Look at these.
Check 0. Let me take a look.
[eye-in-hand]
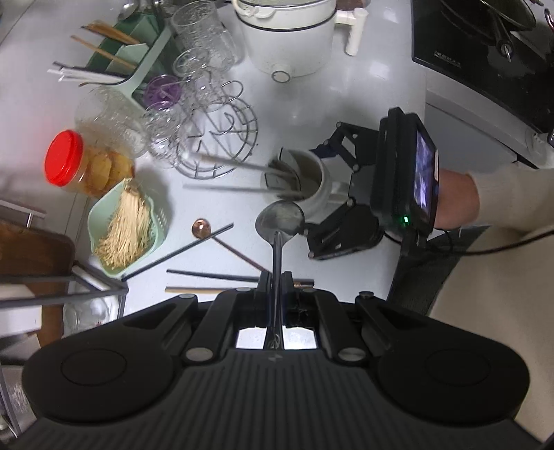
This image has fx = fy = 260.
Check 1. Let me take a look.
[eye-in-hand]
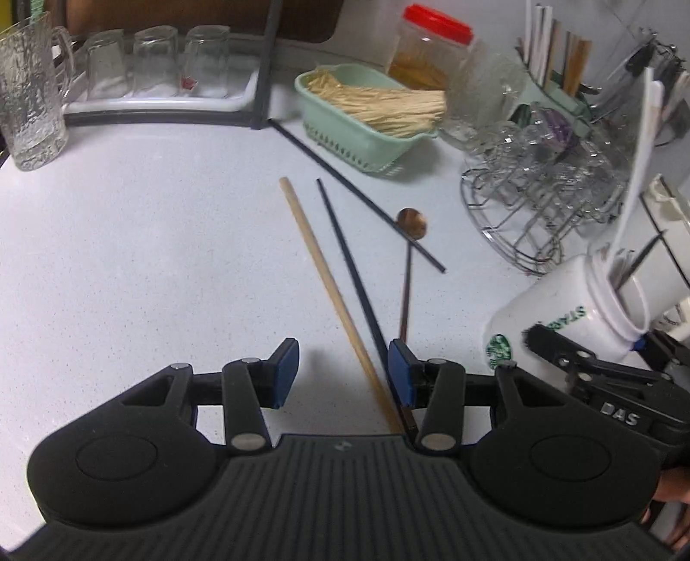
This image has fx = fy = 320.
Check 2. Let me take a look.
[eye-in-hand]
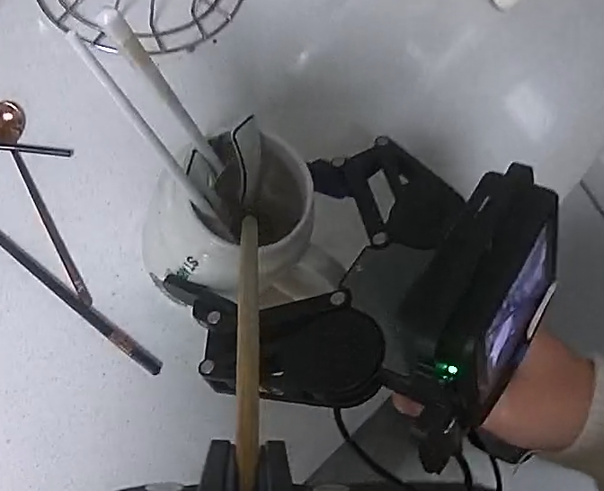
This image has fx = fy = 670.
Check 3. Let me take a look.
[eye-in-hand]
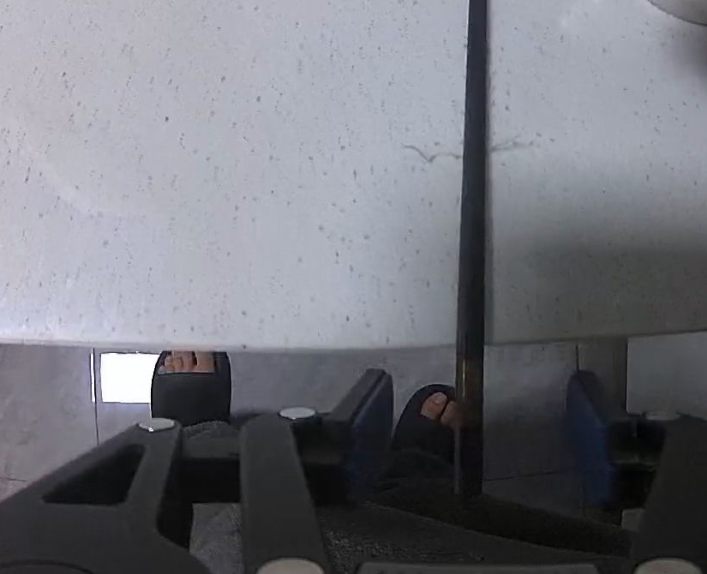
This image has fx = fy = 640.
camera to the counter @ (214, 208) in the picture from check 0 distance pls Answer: Maybe 41.9cm.
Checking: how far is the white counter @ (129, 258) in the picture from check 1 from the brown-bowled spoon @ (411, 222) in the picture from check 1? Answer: Close to 23.6cm.
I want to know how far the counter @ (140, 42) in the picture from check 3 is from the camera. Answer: The counter @ (140, 42) in the picture from check 3 sits about 18.3cm away.
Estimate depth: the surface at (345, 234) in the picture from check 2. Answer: I'd estimate 47.9cm.
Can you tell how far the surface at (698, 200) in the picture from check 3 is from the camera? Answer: Estimated at 19.5cm.
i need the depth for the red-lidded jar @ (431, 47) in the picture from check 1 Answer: It's about 30.0cm away.
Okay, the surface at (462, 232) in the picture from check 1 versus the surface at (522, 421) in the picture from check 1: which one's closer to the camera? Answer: The surface at (522, 421) in the picture from check 1.
